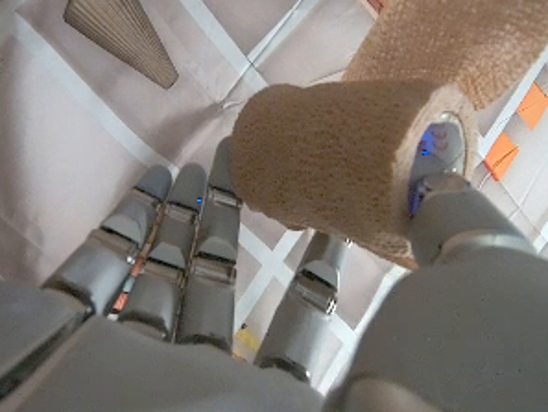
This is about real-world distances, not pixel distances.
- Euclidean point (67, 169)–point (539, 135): 639 millimetres.
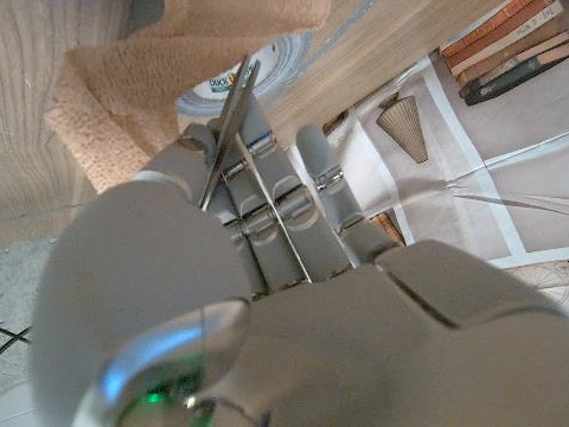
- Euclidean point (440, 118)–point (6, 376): 1050 millimetres.
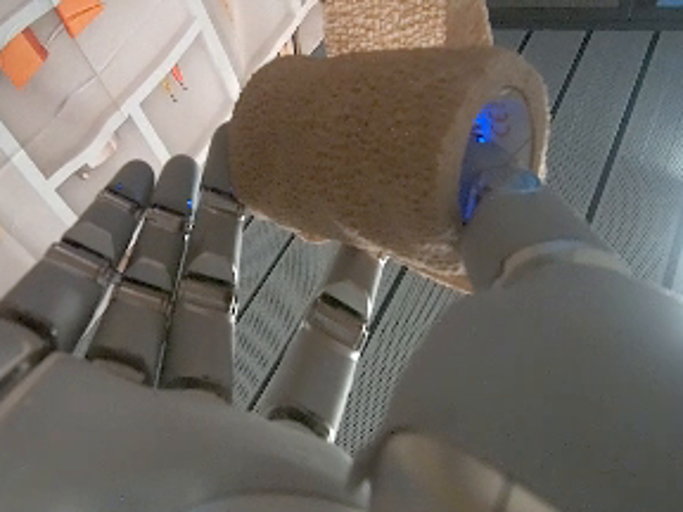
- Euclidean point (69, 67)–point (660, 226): 1454 millimetres.
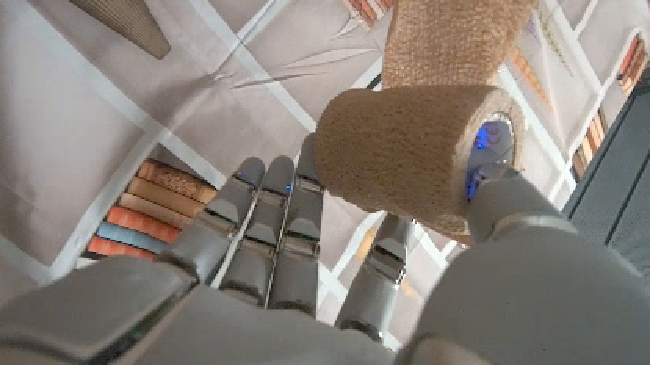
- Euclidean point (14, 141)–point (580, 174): 975 millimetres.
